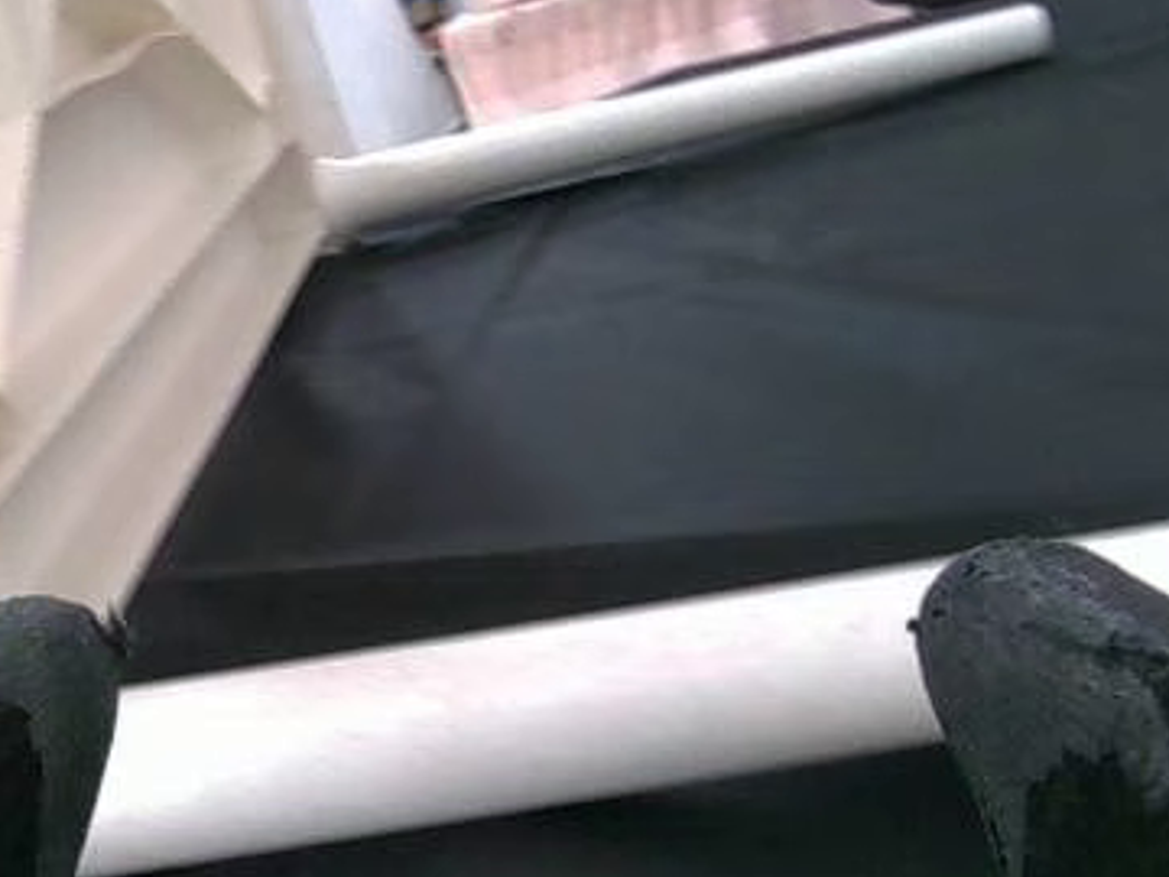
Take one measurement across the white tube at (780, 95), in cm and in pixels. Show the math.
Actual size ≈ 35.9 cm
Edges: (318, 199), (1050, 35)
Size in pixels = sqrt((1050 - 318)^2 + (199 - 35)^2) = 750 px
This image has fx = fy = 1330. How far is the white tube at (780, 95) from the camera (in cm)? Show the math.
Distance from the camera = focal length * actual size / size in pixels = 1330 * 35.9 / 750 = 63.7 cm
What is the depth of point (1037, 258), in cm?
42.8
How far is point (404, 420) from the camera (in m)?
0.464
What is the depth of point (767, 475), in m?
0.354
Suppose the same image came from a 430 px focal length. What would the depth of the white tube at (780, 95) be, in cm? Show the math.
Distance from the camera = focal length * actual size / size in pixels = 430 * 35.9 / 750 = 20.6 cm
